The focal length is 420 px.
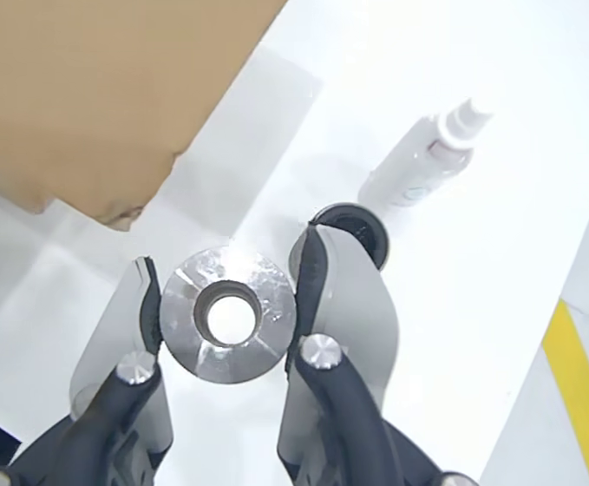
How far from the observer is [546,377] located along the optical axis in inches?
38.55

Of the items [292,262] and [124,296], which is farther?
[292,262]

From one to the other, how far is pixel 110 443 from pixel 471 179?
34.8 centimetres

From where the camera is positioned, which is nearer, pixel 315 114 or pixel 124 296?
pixel 124 296

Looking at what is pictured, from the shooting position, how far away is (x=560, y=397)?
3.187 feet

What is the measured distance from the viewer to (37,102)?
0.522 ft

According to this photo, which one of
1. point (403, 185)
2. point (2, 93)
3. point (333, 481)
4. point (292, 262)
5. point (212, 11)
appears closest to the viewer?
point (333, 481)

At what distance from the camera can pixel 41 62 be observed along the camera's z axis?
163mm

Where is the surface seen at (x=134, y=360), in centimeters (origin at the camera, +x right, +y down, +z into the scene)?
(-3.6, 2.6, 8.6)

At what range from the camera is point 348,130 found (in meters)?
0.352

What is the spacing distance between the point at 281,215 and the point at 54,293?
181mm

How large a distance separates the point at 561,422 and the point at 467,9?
0.940 metres

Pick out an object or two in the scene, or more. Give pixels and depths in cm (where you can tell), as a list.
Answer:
- shiny metal disc [227, 323]: 10.8 cm
- white spray bottle [429, 156]: 24.5 cm
- black cylinder [354, 225]

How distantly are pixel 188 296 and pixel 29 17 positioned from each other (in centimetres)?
15.3

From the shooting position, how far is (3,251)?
285 mm

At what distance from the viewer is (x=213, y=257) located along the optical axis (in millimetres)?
112

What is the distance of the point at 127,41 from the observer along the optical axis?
0.564ft

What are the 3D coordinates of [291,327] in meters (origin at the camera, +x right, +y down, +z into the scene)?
(-0.002, 0.022, 0.108)
